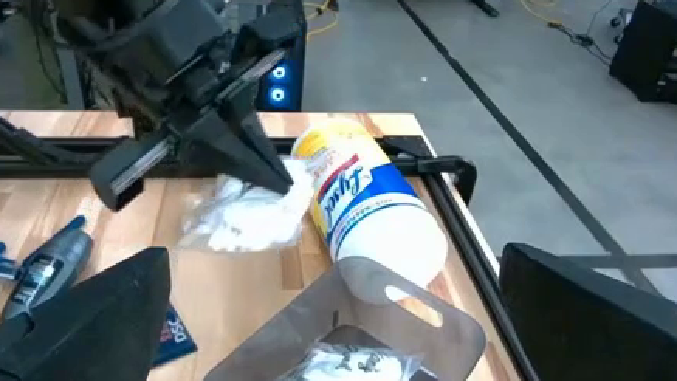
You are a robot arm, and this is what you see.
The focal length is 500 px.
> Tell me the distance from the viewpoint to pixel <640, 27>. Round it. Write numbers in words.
Three hundred forty-one centimetres.
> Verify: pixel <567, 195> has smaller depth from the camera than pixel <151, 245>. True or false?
False.
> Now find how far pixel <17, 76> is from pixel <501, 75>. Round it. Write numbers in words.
Three hundred two centimetres.
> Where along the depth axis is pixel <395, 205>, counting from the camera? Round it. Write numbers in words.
Forty-nine centimetres.
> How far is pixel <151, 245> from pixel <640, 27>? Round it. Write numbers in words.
Three hundred seventy-six centimetres.
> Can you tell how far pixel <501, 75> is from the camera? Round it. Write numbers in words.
Three hundred forty-eight centimetres.
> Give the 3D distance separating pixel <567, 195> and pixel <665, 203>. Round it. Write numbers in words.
Forty-four centimetres.
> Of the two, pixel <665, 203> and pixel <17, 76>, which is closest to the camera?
Pixel <665, 203>.
